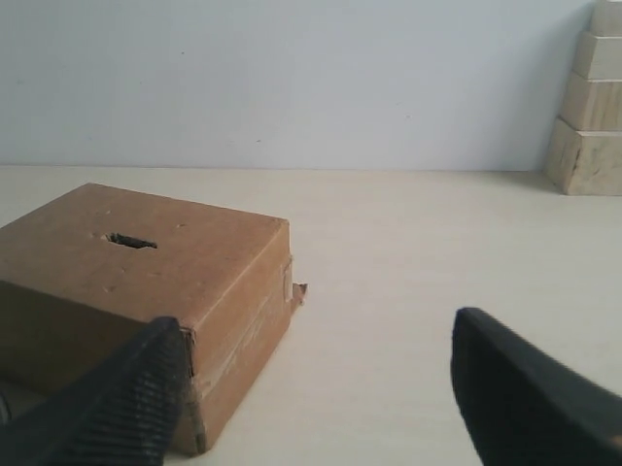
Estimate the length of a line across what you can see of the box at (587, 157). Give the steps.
Real size: about 8.1 cm
Edges: (580, 195), (593, 132)
Apparent size = sqrt((593 - 580)^2 + (195 - 132)^2) = 64 px
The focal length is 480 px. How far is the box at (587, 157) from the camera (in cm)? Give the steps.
Distance = focal length * real size / apparent size = 480 * 8.1 / 64 = 60.8 cm
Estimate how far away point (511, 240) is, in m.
0.53
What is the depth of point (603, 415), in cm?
7.1
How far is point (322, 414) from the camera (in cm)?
33.5
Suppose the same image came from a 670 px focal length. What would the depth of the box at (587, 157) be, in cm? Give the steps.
Distance = focal length * real size / apparent size = 670 * 8.1 / 64 = 84.8 cm
